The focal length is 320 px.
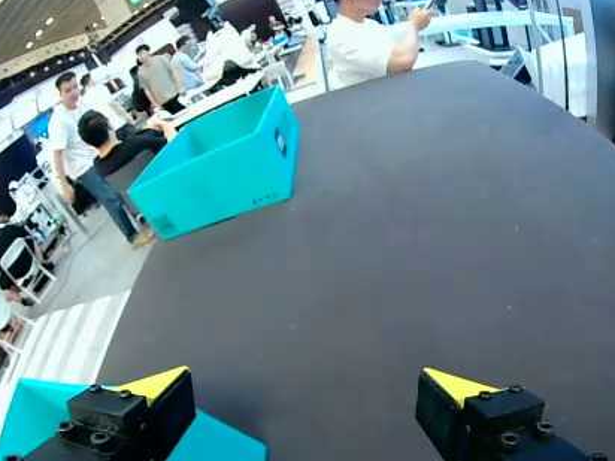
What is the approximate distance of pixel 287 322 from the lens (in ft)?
1.175

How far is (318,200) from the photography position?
528 millimetres

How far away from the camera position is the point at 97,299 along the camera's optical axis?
217.2 cm

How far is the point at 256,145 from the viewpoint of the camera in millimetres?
500

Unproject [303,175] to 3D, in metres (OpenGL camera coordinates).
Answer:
(-0.007, 0.109, -0.616)

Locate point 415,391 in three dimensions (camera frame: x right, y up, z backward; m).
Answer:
(0.096, -0.141, -0.242)

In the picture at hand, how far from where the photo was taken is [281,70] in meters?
2.477

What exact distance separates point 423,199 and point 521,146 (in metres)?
0.232

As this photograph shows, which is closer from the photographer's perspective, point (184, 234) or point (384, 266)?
point (384, 266)

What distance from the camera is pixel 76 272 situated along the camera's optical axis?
281.3 cm

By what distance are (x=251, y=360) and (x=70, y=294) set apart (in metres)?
3.201

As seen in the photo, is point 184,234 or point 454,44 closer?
point 184,234

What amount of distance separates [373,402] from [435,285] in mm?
143

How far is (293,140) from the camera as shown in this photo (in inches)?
28.02

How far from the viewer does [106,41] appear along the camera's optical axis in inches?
231.03

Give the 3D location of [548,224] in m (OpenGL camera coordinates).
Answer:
(0.305, 0.014, -0.315)

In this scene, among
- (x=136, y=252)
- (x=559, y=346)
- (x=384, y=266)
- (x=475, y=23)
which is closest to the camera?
(x=559, y=346)

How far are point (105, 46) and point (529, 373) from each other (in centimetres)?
934.1

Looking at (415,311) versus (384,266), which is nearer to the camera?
(415,311)

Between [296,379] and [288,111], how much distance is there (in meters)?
0.650

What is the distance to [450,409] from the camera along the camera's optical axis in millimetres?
73

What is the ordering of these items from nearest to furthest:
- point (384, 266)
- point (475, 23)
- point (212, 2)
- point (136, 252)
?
point (384, 266)
point (212, 2)
point (475, 23)
point (136, 252)

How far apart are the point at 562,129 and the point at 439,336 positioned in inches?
20.15
